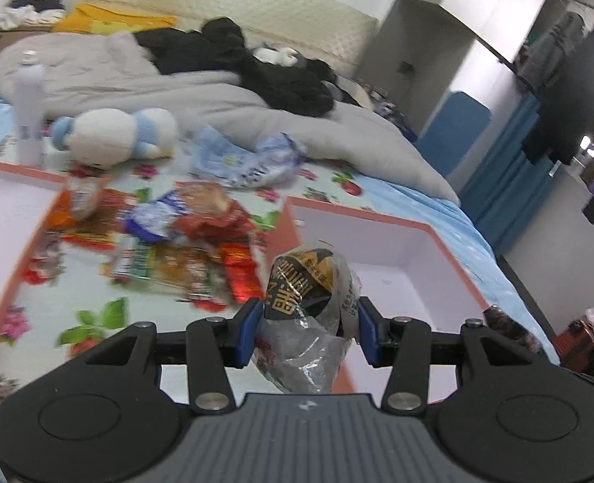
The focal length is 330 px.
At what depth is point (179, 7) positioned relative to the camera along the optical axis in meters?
1.391

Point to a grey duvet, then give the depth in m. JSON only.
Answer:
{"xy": [179, 82], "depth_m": 0.719}

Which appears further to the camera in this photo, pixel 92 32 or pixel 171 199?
pixel 92 32

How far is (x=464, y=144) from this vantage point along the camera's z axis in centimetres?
161.4

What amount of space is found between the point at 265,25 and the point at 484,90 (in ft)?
4.795

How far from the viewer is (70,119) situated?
453mm

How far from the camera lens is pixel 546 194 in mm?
1779

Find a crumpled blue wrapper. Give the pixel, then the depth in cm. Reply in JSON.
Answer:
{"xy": [245, 159], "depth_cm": 64.5}

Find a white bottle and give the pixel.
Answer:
(29, 107)

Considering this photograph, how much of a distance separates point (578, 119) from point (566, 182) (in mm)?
944

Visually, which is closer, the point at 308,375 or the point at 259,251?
the point at 308,375

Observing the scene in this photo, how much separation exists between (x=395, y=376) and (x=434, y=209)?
0.966m

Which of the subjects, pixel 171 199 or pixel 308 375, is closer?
pixel 308 375

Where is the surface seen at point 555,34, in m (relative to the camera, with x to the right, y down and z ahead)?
(1.227, -0.979, 0.932)

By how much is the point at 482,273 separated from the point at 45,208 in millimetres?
984

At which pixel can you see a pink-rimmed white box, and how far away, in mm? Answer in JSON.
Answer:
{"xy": [397, 251], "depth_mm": 613}

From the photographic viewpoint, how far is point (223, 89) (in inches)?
30.23

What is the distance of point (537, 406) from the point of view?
0.049 m

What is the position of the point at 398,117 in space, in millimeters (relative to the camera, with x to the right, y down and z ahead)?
(677, -824, 1993)

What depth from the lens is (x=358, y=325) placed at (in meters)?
0.133

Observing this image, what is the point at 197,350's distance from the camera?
0.081m
